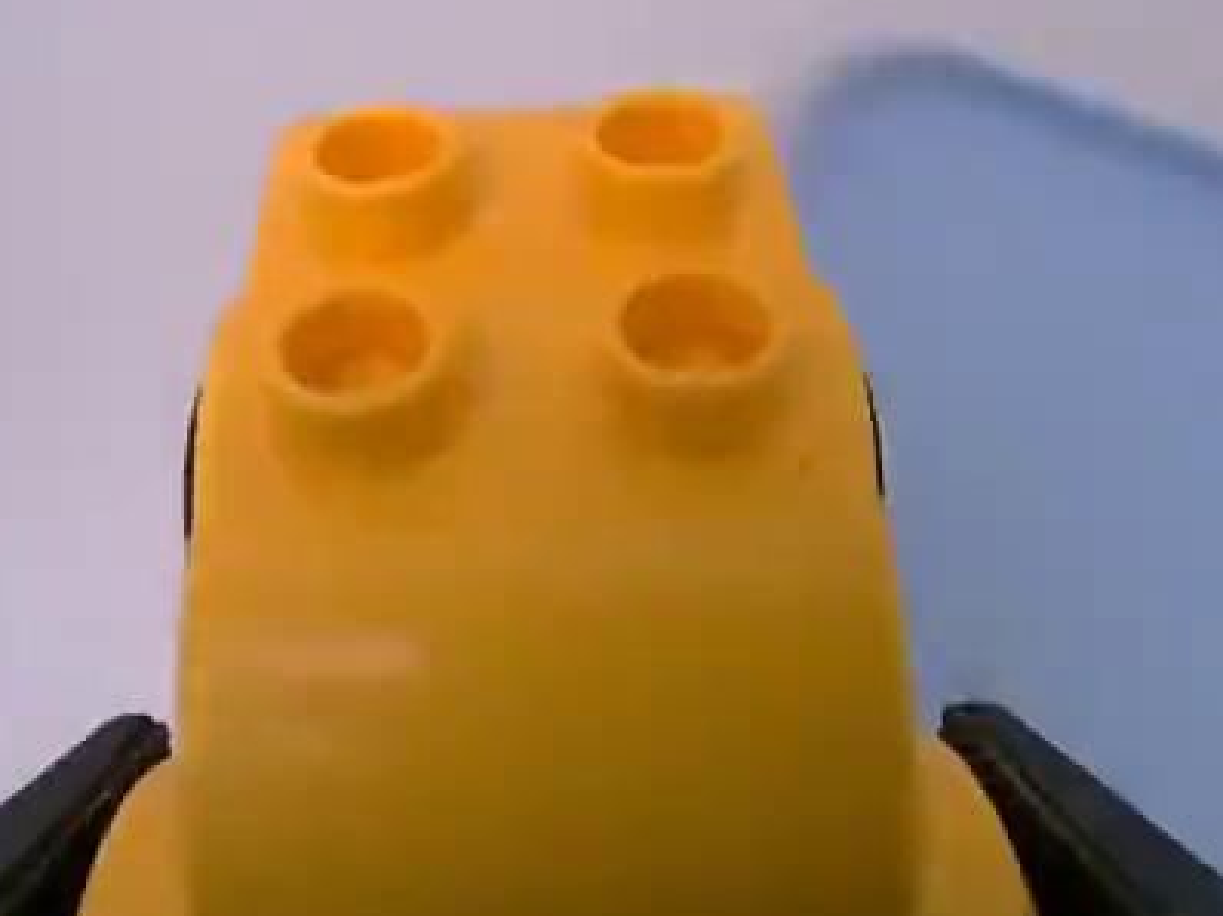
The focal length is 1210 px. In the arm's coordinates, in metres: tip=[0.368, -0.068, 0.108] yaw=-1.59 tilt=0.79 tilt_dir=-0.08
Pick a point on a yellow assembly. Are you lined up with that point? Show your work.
Yellow assembly: at (545, 508)
Where the gripper would land if it went straight down: (565, 778)
Gap right in the picture ≈ -0.002 m
Gap up in the picture ≈ 0.015 m
Picture right, in the arm's axes = (cos(yaw), sin(yaw)) = (cos(-1.59), sin(-1.59)) = (-0.019, -1.000)
Picture up, in the arm's axes = (-sin(yaw), cos(yaw)) = (1.000, -0.019)
Move = gap right · picture right + gap up · picture up = -0.002 · (-0.019, -1.000) + 0.015 · (1.000, -0.019) = (0.015, 0.002) m
New position = tip + move = (0.368, -0.068) + (0.015, 0.002) = (0.383, -0.066) m
Distance to move = √(0.015² + 0.002²) = 0.015 m
Lined up (within 0.02 m)? 0.015 < 0.02, so yes
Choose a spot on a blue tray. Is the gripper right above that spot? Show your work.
Blue tray: at (1199, 416)
Where the gripper would land if it went straight down: (565, 778)
Gap right in the picture ≈ 0.148 m
Gap up in the picture ≈ 0.071 m
Picture right, in the arm's axes = (cos(yaw), sin(yaw)) = (cos(-1.59), sin(-1.59)) = (-0.019, -1.000)
Picture up, in the arm's axes = (-sin(yaw), cos(yaw)) = (1.000, -0.019)
Move = gap right · picture right + gap up · picture up = 0.148 · (-0.019, -1.000) + 0.071 · (1.000, -0.019) = (0.068, -0.149) m
New position = tip + move = (0.368, -0.068) + (0.068, -0.149) = (0.436, -0.217) m
Distance to move = √(0.068² + (-0.149)²) = 0.164 m
Lined up (within 0.02 m)? 0.164 ≥ 0.02, so no
